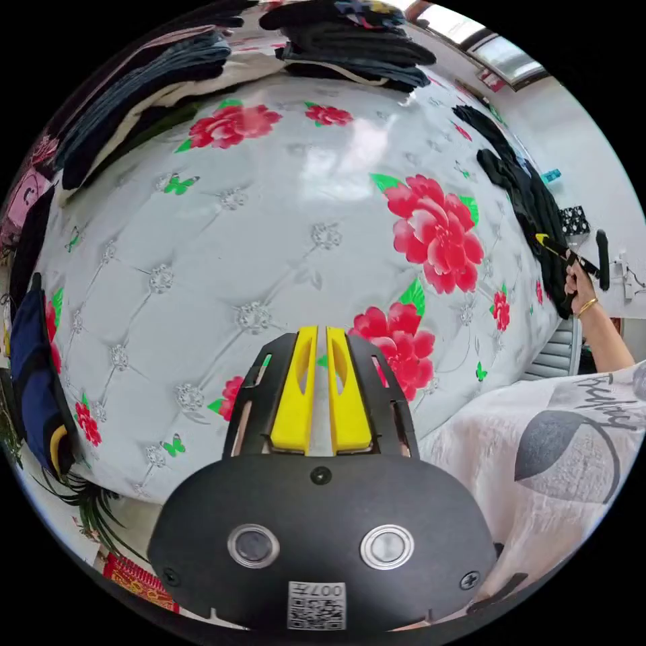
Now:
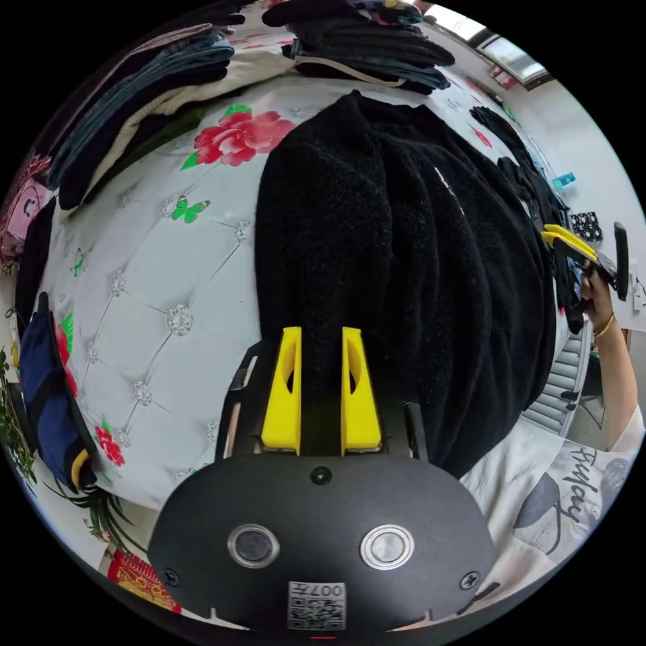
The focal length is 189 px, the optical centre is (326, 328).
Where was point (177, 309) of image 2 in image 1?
[160, 269]
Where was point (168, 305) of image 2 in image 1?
[152, 265]
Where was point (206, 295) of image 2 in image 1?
[188, 254]
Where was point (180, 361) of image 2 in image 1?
[158, 319]
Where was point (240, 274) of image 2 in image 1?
[221, 234]
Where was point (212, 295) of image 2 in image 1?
[194, 254]
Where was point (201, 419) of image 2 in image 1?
[173, 381]
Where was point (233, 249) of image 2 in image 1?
[216, 214]
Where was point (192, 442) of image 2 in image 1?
[165, 410]
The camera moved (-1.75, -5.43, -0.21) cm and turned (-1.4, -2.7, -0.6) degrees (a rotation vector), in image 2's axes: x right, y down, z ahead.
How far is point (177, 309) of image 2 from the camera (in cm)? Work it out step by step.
In image 1: (160, 269)
Lens distortion: too large to triangulate
Depth ≈ 17.5 cm
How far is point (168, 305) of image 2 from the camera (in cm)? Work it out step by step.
In image 1: (152, 265)
Lens distortion: too large to triangulate
Depth ≈ 17.3 cm
